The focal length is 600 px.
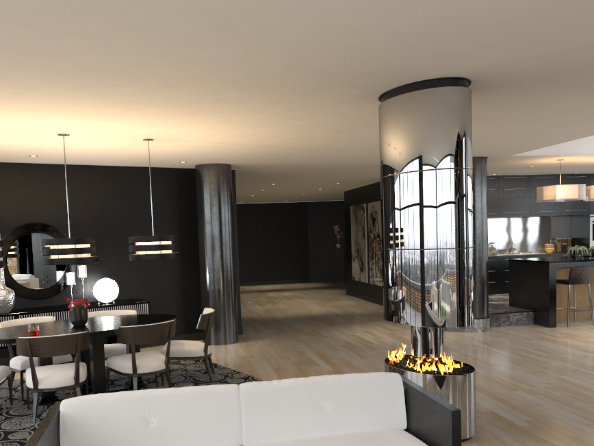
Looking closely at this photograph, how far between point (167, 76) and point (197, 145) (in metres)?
3.12

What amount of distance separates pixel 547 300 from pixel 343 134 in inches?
197

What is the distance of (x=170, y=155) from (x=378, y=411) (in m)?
5.48

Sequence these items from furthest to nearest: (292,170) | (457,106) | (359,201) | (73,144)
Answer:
(359,201) > (292,170) > (73,144) > (457,106)

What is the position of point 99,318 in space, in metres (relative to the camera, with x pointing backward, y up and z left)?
(-6.67, -1.07, 2.22)

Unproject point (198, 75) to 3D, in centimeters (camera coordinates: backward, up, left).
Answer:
(-421, 100, 67)

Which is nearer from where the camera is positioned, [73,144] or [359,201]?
[73,144]

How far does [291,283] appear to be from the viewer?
66.7 ft

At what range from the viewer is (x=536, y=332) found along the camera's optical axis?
30.4ft

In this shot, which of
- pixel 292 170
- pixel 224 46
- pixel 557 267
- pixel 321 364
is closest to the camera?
pixel 224 46

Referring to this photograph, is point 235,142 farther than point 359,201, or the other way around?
point 359,201

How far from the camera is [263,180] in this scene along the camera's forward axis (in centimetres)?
1216

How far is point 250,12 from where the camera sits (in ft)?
10.2

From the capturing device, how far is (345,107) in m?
5.45

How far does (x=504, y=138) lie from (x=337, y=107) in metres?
3.20

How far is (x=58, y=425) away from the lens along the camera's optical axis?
307cm

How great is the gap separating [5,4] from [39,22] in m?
0.25

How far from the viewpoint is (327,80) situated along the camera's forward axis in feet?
14.8

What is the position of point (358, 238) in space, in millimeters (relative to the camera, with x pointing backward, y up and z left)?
(-14856, -394, -1515)

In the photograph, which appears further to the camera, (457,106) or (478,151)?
(478,151)

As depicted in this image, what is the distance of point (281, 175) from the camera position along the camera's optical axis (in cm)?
1121

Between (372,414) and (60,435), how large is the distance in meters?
1.71

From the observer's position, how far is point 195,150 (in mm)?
7701
